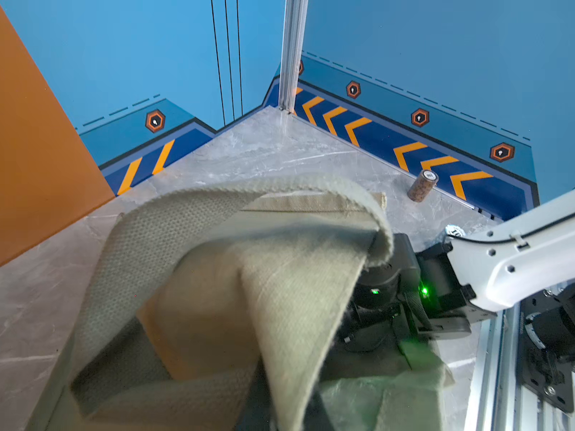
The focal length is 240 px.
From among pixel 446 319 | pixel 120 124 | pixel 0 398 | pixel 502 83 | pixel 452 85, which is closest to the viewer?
pixel 446 319

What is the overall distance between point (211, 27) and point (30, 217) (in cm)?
47.8

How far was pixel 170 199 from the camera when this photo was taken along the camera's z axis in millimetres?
82

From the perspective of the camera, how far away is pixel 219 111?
63.9cm

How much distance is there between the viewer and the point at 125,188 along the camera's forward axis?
20.40 inches

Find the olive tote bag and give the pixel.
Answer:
(246, 261)

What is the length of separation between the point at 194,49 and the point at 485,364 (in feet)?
2.504

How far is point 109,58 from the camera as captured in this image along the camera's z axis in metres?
0.384

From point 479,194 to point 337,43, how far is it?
54.7 cm

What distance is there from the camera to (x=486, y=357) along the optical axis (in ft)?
1.340

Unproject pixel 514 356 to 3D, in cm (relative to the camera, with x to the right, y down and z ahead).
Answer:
(38.2, 22.2, 41.4)

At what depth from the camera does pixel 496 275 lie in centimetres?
22.5

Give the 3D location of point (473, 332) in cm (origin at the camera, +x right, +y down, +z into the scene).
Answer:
(32.6, 19.2, 43.0)

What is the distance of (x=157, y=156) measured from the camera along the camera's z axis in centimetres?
54.7

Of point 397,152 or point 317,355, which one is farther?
point 397,152

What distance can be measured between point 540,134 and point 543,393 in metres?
0.470

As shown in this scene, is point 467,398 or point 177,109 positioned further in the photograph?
point 177,109

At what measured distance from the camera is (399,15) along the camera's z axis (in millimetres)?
547
